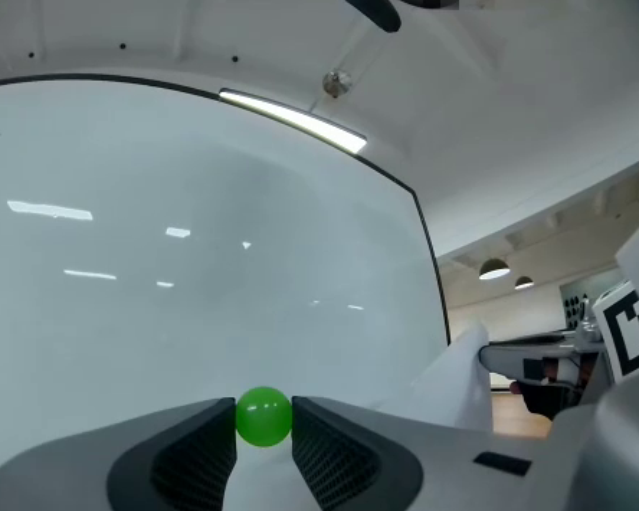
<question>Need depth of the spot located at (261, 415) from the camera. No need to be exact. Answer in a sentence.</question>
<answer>In this image, the depth of the spot located at (261, 415) is roughly 87mm.</answer>
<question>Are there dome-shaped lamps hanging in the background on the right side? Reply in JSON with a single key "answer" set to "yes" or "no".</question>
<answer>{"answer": "yes"}</answer>
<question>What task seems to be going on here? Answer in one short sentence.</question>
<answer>Two grippers seem to be working at a large whiteboard, with one of them possibly wiping it with something white.</answer>
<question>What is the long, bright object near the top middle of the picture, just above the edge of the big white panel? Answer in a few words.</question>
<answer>A long ceiling light</answer>
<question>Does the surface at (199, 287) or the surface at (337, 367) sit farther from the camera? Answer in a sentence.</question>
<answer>Of the surface at (199, 287) and the surface at (337, 367), the camera is farther from the surface at (337, 367).</answer>
